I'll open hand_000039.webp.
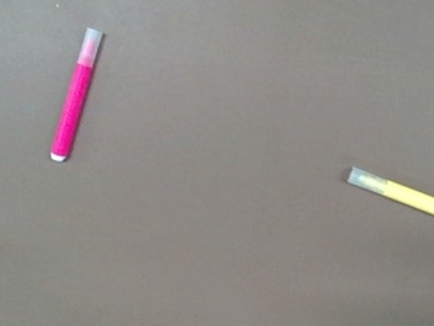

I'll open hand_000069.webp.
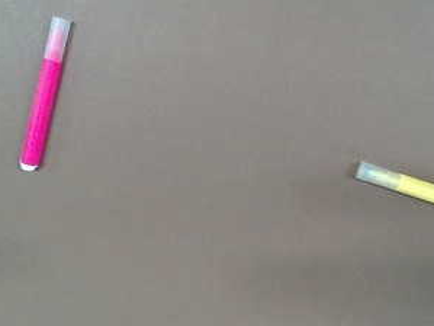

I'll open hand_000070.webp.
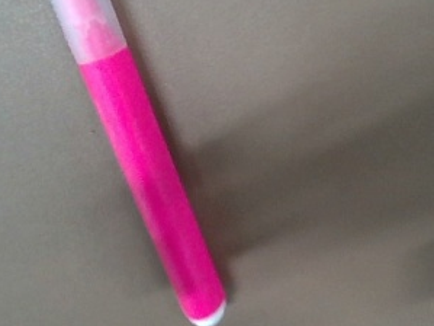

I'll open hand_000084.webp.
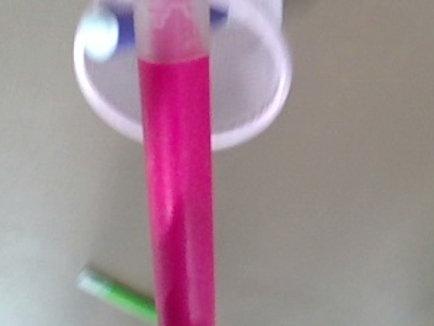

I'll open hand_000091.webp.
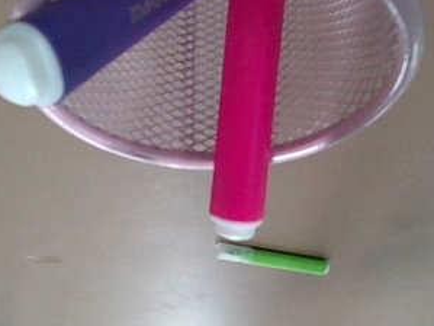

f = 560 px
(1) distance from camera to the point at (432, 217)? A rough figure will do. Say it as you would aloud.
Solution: forty-eight centimetres
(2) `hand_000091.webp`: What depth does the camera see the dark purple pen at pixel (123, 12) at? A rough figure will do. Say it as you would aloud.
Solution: eleven centimetres
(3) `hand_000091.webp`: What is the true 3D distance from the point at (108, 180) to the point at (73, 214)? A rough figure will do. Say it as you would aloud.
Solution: seven centimetres
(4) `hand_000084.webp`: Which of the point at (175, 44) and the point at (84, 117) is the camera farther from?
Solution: the point at (84, 117)
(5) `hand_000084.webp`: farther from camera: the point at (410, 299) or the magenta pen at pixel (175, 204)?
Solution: the point at (410, 299)
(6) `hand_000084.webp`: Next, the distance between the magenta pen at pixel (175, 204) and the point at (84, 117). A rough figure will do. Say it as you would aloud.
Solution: thirty centimetres
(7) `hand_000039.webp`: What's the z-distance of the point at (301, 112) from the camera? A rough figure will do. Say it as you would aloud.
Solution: fifty-four centimetres
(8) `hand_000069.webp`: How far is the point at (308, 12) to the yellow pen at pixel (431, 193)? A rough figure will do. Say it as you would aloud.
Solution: nineteen centimetres
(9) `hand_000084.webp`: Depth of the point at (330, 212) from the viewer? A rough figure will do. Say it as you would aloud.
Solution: forty-seven centimetres
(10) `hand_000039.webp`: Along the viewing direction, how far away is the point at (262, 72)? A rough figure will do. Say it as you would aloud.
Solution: fifty-four centimetres
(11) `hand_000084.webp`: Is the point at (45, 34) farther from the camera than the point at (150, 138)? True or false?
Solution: true
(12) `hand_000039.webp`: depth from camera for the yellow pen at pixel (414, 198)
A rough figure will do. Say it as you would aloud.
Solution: fifty-three centimetres
